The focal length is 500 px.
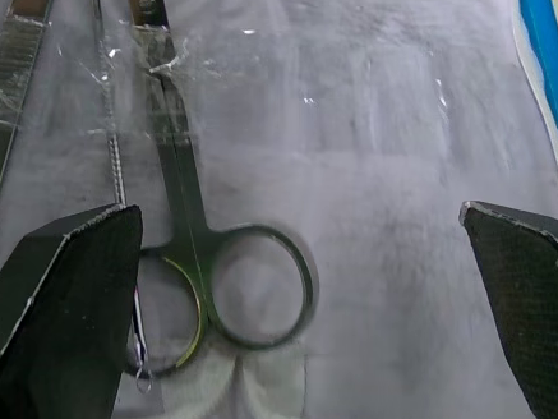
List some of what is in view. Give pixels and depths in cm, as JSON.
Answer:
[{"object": "slim probe", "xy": [115, 155], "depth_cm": 11.5}]

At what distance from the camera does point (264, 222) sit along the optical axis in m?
0.119

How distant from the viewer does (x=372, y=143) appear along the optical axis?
0.133 meters

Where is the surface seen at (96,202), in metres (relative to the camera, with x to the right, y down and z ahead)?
(-0.041, -0.002, 0.111)

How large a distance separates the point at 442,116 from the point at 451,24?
0.035 meters

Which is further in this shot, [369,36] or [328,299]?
[369,36]

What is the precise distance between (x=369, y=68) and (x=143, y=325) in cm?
9.2

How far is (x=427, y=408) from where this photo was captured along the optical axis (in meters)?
0.112

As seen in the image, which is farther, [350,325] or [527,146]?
[527,146]

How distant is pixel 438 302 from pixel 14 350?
95 mm

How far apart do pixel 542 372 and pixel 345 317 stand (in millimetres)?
46

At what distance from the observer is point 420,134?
0.137 meters

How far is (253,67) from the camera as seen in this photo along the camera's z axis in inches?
5.26

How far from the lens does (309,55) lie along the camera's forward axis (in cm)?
13.9

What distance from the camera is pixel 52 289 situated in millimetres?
61

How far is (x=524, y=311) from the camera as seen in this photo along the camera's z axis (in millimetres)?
81

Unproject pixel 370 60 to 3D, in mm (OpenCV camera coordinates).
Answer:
(26, -43, 143)
